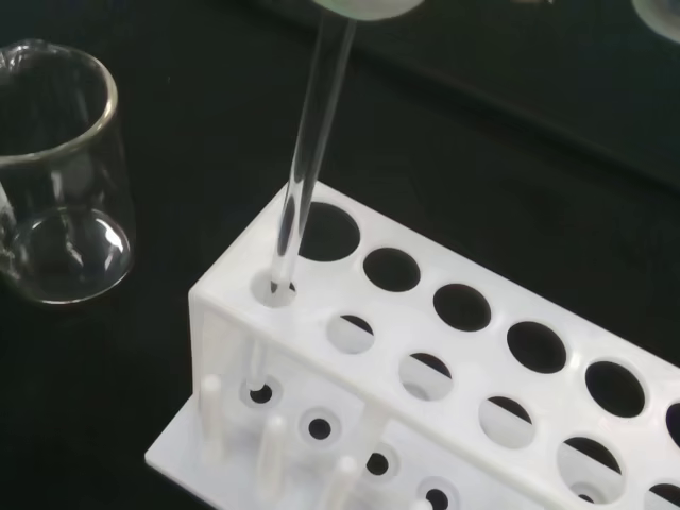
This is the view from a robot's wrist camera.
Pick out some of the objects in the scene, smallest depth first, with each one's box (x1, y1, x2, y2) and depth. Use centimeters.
clear glass beaker: [0, 40, 135, 304], 27.3 cm
white test tube rack: [146, 184, 680, 510], 30.6 cm

